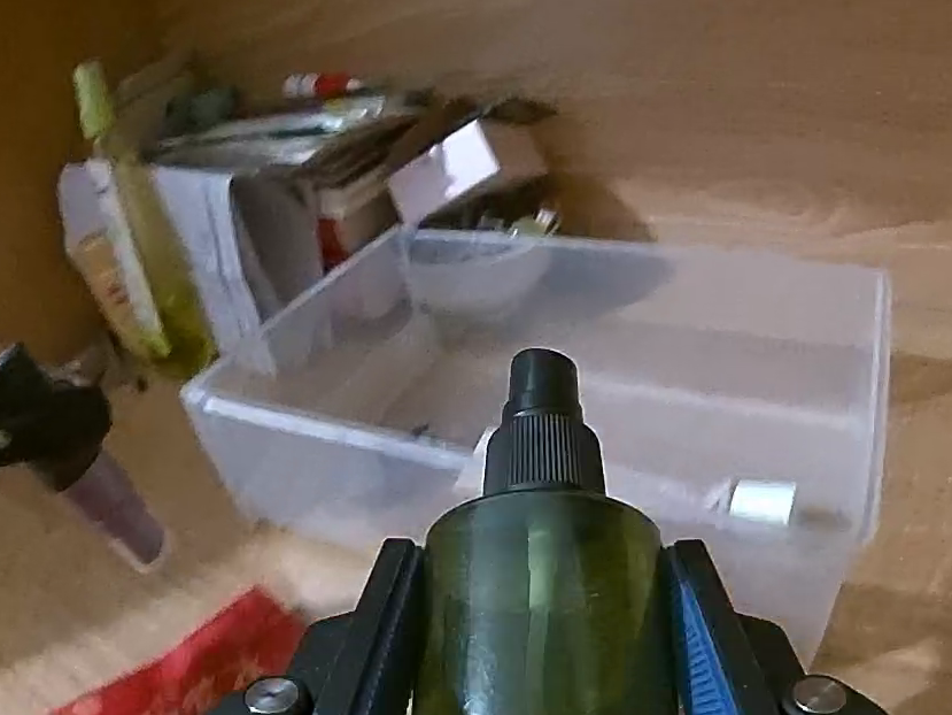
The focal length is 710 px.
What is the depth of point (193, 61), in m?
0.506
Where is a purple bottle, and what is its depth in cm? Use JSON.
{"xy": [121, 508], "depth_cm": 19.6}
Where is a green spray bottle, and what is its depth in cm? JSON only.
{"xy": [543, 658], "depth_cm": 9.0}
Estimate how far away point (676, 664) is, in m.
0.098
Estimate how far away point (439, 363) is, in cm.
40.2
